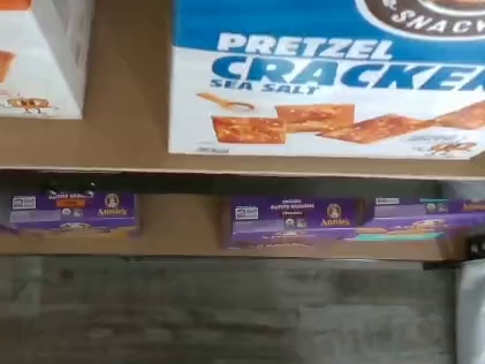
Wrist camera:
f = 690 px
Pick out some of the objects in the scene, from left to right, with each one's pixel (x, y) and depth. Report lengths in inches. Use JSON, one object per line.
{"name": "purple snack box", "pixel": [77, 213], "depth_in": 30.8}
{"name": "purple snack box", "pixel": [259, 220], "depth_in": 30.6}

